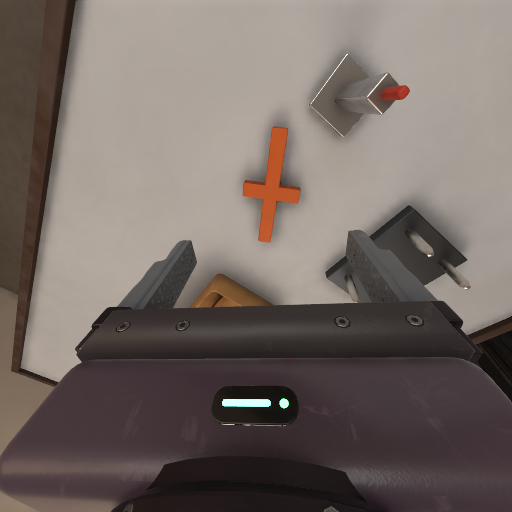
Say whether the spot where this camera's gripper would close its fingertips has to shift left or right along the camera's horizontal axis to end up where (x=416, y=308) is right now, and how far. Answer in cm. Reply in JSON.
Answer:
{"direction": "right", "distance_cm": 4.1}

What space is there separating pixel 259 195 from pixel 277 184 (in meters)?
0.029

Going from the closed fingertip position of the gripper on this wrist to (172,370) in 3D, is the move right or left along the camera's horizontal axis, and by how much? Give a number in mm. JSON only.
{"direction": "left", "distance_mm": 31}

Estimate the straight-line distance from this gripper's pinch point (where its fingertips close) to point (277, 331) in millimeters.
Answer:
100

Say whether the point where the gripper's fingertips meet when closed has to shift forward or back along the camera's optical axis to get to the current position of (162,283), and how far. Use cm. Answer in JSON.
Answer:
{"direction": "back", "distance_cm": 4.3}

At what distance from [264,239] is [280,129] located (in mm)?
153

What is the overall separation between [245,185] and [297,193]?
73mm

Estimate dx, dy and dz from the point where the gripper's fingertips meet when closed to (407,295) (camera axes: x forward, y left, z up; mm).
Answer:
(-71, -54, -23)

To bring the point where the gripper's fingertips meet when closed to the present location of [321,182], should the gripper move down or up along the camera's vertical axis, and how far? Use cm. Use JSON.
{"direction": "up", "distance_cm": 9.6}

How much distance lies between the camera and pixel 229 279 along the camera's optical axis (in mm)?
420

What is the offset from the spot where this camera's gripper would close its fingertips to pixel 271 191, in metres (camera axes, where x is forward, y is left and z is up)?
(0.147, -0.013, 0.083)

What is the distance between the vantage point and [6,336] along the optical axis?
160.6 centimetres

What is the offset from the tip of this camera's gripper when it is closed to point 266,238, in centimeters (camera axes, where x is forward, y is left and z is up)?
(18.9, -0.8, 2.1)

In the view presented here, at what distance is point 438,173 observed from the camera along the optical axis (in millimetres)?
290

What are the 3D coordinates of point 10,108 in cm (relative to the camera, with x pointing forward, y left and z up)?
(102.8, 112.8, 67.8)

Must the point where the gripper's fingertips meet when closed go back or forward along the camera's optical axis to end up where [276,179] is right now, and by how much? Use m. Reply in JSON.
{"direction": "forward", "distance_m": 0.137}

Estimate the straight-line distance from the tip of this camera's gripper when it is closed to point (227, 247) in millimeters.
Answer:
233

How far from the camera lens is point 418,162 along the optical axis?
0.936 feet

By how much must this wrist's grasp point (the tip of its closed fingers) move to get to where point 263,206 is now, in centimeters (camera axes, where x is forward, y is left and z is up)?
(16.0, -0.2, 6.5)

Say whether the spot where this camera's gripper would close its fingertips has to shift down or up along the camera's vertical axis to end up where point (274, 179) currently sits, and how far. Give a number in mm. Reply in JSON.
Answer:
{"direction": "up", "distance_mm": 97}
